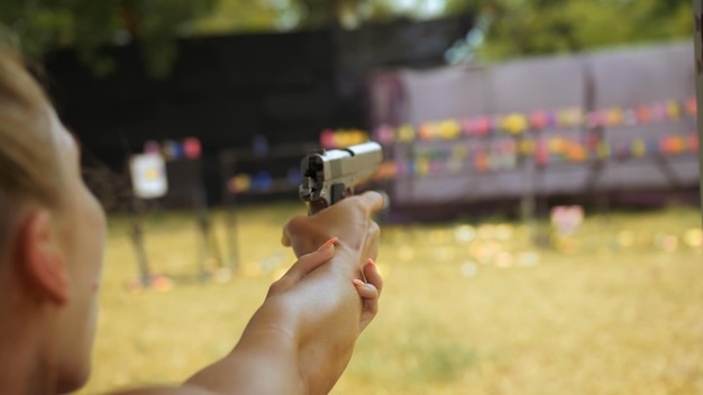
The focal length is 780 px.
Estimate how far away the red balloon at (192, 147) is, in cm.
779.7
